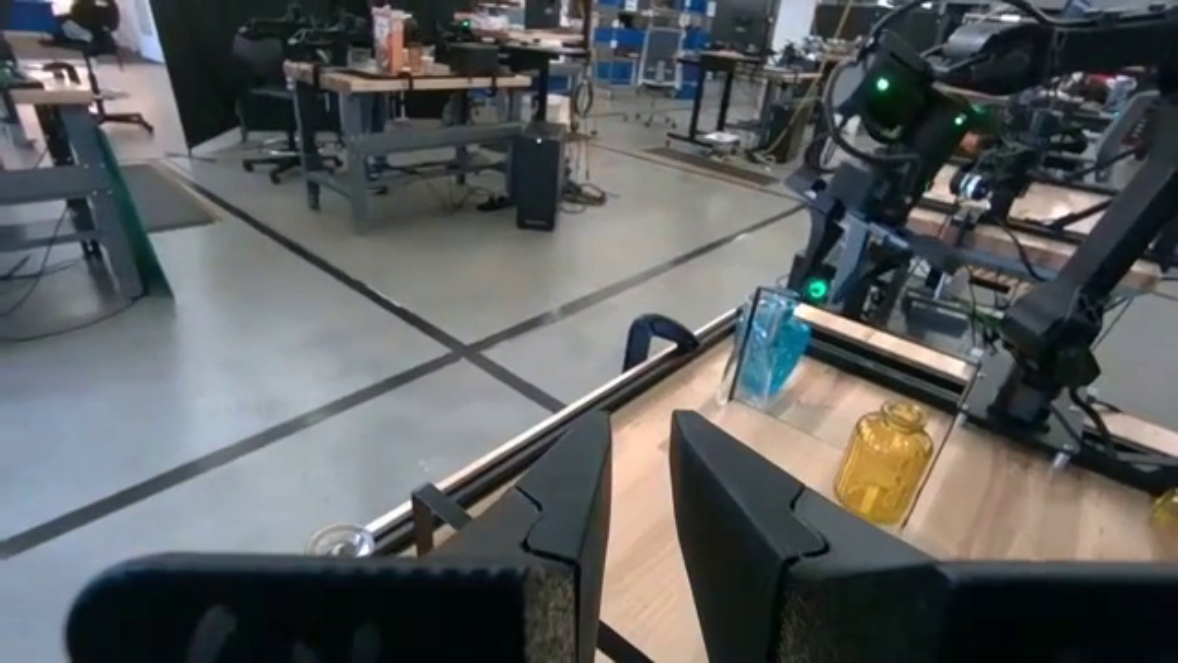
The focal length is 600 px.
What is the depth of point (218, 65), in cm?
449.4
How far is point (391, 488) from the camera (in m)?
1.734
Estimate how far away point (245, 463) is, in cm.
177.4
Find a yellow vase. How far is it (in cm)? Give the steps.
Location: (889, 450)
Endpoints: (849, 443), (921, 476)
Size in pixels = sqrt((921 - 849)^2 + (476 - 443)^2) = 79 px
Real size ≈ 6.2 cm
Distance from the camera = focal length * real size / size in pixels = 600 * 6.2 / 79 = 47.1 cm
